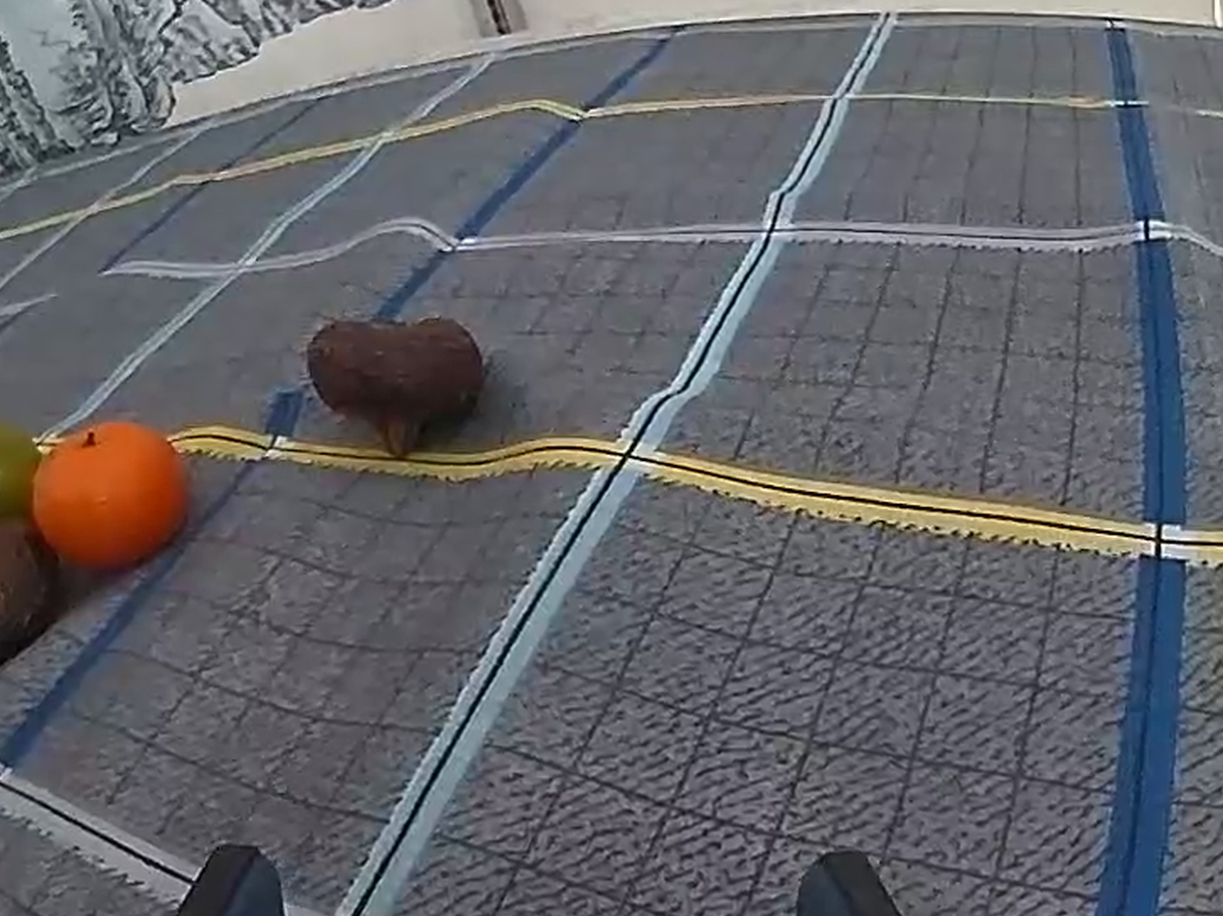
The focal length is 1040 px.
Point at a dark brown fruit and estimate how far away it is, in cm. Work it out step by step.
Location: (393, 376)
Endpoints: (315, 391), (483, 383)
Size in pixels = √((483 - 315)² + (391 - 383)²) = 168 px
Physical size ≈ 3.9 cm
Depth = focal length · physical size / size in pixels = 1040 · 3.9 / 168 = 24.1 cm
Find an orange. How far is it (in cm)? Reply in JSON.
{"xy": [112, 490], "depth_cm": 22.4}
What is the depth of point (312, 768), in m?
0.176
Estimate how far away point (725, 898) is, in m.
0.137
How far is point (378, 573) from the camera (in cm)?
20.8
